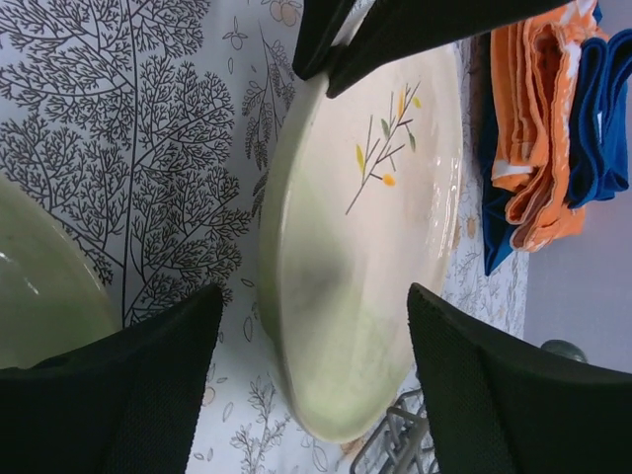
Q1. Give the depth of the point at x=160, y=407 relative to the camera. Give it in m.
A1. Depth: 0.09 m.

Q2. The point at x=557, y=92 and the point at x=167, y=31: distance in m?
A2. Around 0.28 m, point to point.

Q3. What's the camera depth reading for the point at x=167, y=31 in m?
A3. 0.14 m.

Q4. what is distance of the point at x=40, y=219 to the camera
Give it in m.
A4. Estimated at 0.11 m.

Q5. What's the range from the camera to the point at x=316, y=32 in m?
A5. Approximately 0.09 m.

Q6. What's the camera's distance to the point at x=127, y=404 in m?
A6. I'd estimate 0.08 m.

